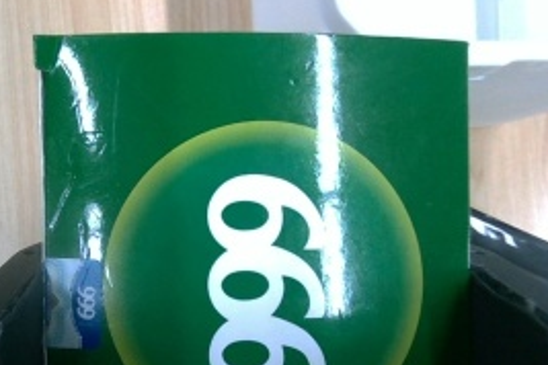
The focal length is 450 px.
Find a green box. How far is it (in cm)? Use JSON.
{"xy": [257, 152], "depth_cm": 7.8}
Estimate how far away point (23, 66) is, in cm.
23.4
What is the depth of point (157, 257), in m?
0.078
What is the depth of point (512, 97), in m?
0.190
